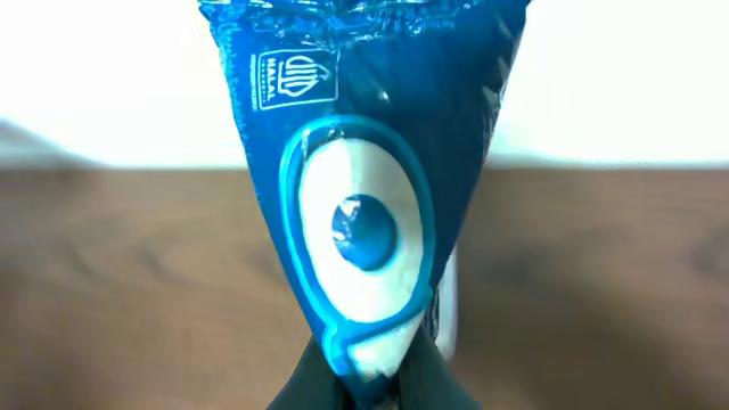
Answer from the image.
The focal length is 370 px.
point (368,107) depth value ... 6.6cm
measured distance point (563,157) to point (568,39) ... 11.9cm
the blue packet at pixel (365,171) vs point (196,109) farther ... point (196,109)
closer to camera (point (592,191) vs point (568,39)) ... point (568,39)
